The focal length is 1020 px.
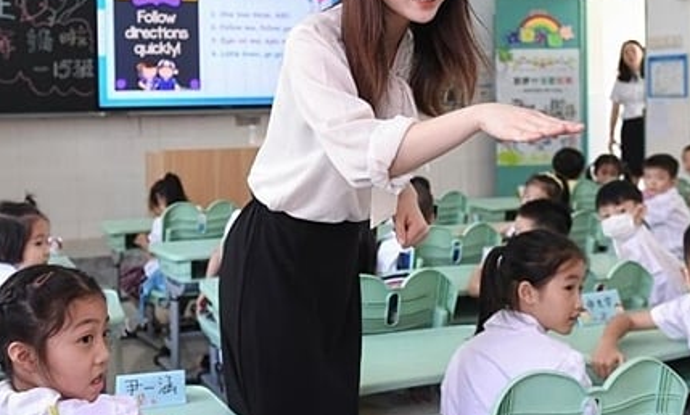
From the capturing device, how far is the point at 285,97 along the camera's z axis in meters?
1.45

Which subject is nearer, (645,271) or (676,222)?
(645,271)

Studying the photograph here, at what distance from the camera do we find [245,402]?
1.70 m

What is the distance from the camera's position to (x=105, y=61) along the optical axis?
26.9ft

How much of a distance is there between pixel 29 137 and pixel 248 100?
1.81m

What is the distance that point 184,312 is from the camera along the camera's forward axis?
5.36 m

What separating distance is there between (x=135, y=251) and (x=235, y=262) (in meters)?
5.45

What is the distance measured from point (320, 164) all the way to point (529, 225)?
94.2 inches

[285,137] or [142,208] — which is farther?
[142,208]

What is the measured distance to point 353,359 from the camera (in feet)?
5.47

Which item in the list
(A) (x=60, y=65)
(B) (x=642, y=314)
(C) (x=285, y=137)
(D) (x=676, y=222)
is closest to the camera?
(C) (x=285, y=137)

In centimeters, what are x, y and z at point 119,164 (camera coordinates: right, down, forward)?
(-187, -36, 857)

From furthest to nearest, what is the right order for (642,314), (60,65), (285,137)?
(60,65)
(642,314)
(285,137)

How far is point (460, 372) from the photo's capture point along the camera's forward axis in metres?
2.23

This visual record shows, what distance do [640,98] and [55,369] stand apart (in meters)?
8.64

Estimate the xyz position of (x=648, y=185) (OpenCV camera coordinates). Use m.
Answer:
(1.68, -0.12, 5.60)

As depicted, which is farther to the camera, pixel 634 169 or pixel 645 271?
pixel 634 169

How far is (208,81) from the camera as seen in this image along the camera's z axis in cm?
863

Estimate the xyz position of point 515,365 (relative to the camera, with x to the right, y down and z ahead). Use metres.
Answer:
(0.36, 0.34, 2.19)

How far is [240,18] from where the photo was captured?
8682 millimetres

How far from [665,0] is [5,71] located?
573 centimetres

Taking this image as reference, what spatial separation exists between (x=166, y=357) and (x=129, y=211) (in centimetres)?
362

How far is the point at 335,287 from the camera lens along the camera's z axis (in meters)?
1.59
